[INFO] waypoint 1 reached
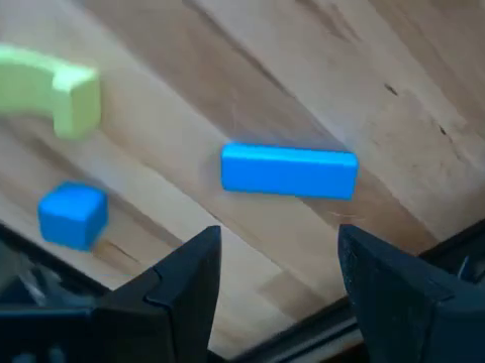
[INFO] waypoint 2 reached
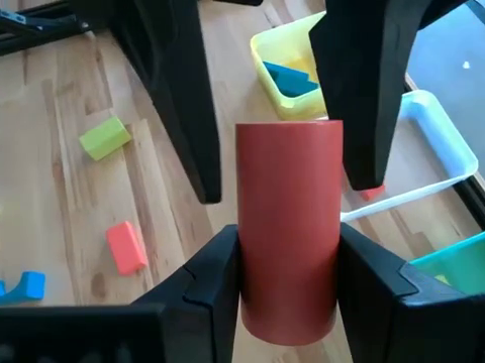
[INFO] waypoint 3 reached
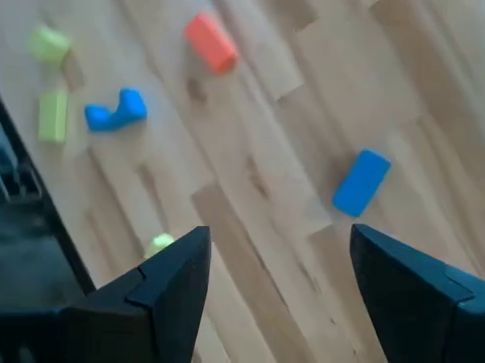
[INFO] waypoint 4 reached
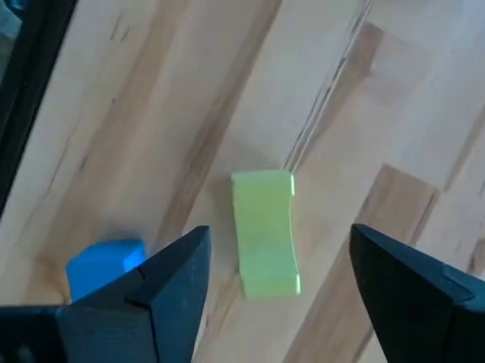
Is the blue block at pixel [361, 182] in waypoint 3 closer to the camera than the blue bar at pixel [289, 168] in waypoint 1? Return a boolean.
False
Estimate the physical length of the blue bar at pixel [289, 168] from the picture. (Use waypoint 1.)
7.7 cm
